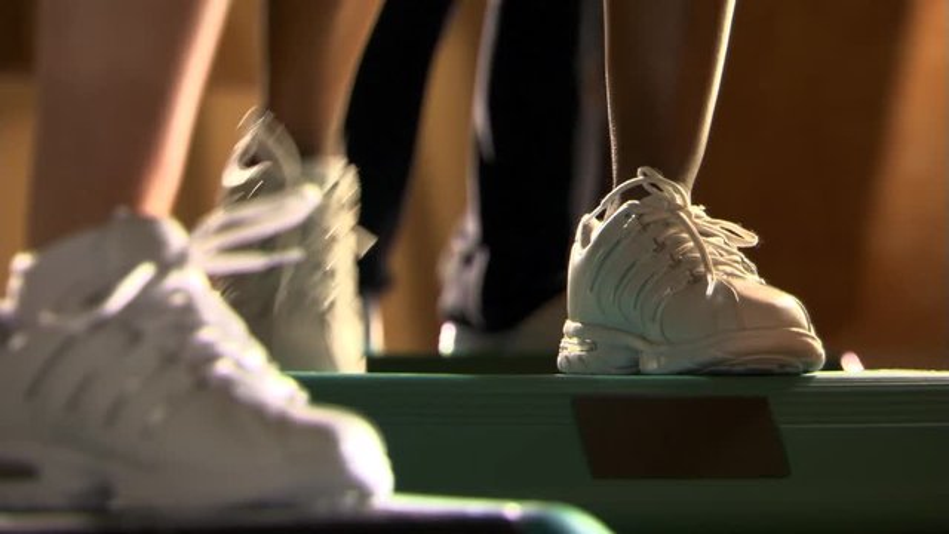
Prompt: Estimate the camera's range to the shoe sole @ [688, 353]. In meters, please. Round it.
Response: It's about 1.75 meters away.

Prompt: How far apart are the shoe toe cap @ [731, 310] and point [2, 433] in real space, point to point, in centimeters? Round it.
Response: ~67 centimeters

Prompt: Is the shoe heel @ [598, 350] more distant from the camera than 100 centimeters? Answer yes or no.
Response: yes

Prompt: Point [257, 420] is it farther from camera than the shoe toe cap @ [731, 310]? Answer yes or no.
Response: no

